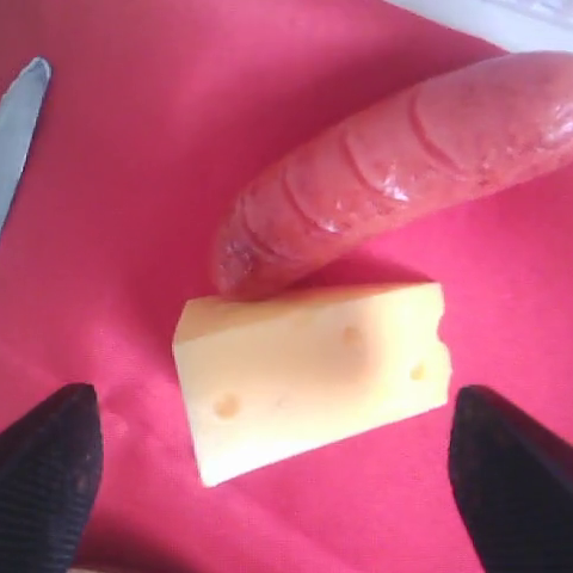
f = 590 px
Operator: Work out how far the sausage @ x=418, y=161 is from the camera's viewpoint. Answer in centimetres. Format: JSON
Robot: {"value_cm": 12.4}
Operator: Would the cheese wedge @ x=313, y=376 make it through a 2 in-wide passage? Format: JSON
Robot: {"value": true}
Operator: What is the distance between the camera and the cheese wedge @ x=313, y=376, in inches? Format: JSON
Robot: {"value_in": 5.3}
